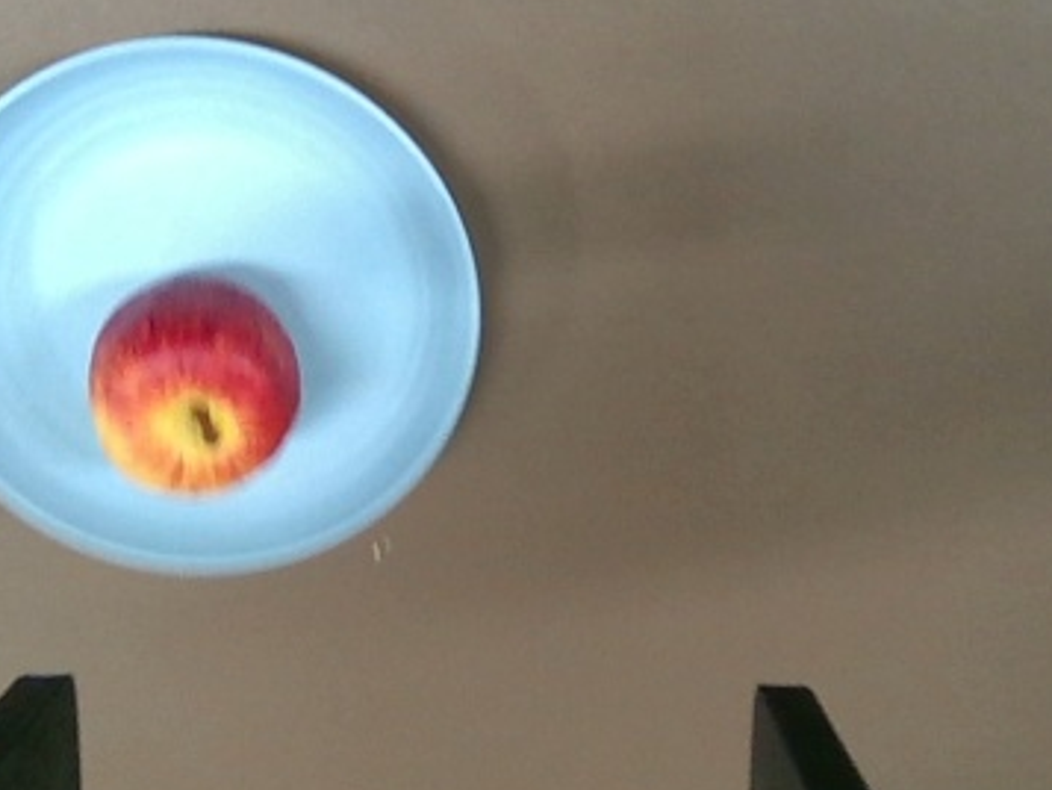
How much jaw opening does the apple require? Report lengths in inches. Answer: 2.7 in
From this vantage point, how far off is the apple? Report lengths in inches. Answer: 14.6 in
